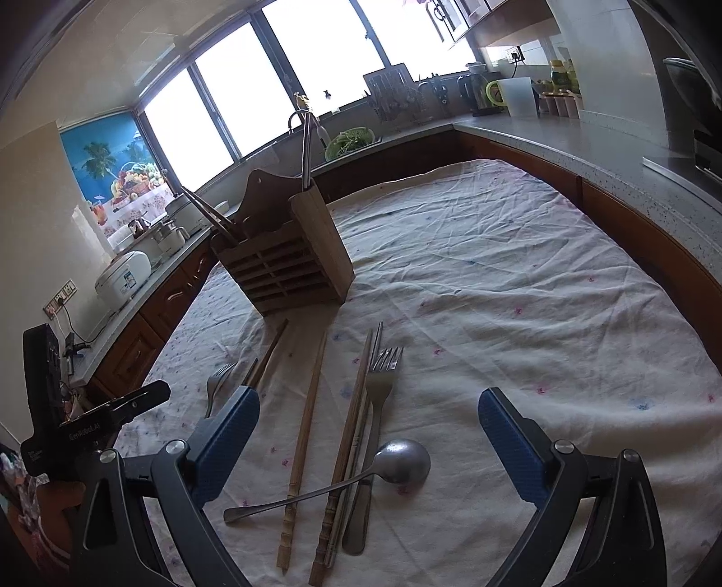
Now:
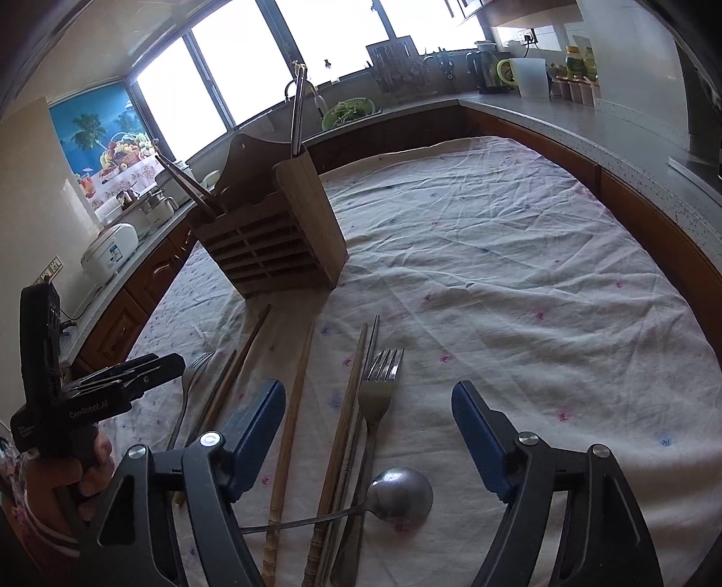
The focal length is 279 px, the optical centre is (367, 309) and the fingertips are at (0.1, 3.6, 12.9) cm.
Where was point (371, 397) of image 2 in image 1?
[376, 386]
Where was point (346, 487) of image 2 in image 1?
[356, 460]
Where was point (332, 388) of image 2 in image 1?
[344, 382]
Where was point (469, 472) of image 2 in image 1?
[461, 440]
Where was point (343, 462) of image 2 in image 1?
[353, 439]
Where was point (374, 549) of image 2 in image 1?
[381, 511]
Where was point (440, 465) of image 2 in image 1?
[435, 436]
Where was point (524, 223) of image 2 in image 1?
[507, 236]
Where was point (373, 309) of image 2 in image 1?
[377, 317]
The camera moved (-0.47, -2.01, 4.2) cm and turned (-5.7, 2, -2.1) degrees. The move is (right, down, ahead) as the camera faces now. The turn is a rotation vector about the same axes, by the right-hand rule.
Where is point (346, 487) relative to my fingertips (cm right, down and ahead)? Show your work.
Same point in image 1: (356, 460)
Lens distortion: too large to triangulate
Estimated depth ≈ 14.5 cm
Right of the camera ≈ -1.2 cm
Down from the camera ≈ 10.9 cm
Offset = (right, down, depth) - fingertips = (-1.2, 10.9, 14.5) - (0.1, 3.6, 12.9) = (-1.3, 7.3, 1.6) cm
Between the fingers? no
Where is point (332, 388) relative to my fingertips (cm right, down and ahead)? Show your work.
Same point in image 1: (344, 382)
Lens distortion: small
With the camera's turn undone = (344, 382) rotated by (5.7, -2, 2.1) degrees = (333, 352)
Shift in y = 352 - 388 = -36 px
Pixels from centre = 352 - 309 = 43 px
Depth = (focal length * move down - pixels from centre * move ahead) / shift = (279 * (-2.01) - 43 * 4.2) / (-36) = (-560.79 - 180.6) / (-36) = -741.39 / (-36) = 20.6 cm
Right of the camera ≈ -2.6 cm
Down from the camera ≈ 6.0 cm
Offset = (right, down, depth) - fingertips = (-2.6, 6.0, 20.6) - (0.1, 3.6, 12.9) = (-2.7, 2.4, 7.7) cm
Between the fingers? no
